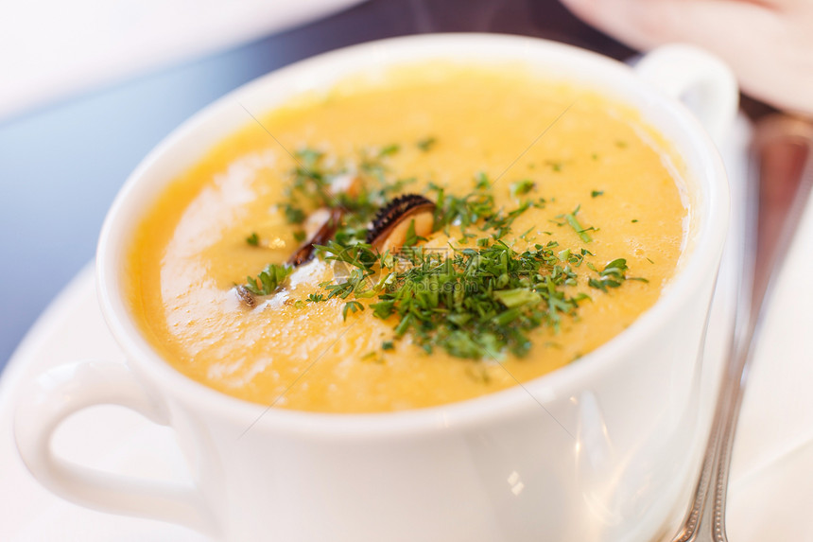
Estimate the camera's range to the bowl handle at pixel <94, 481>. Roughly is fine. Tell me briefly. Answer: Roughly 8in from the viewpoint.
